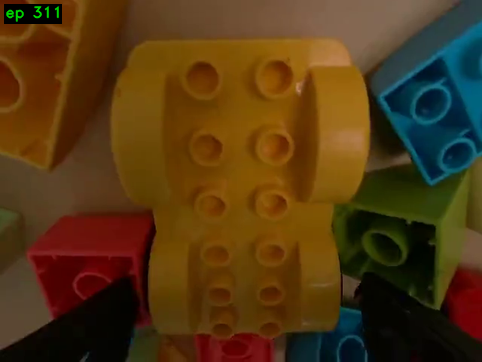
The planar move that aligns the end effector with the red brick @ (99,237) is 5 cm left and 2 cm up.
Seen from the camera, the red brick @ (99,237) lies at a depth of 9 cm.
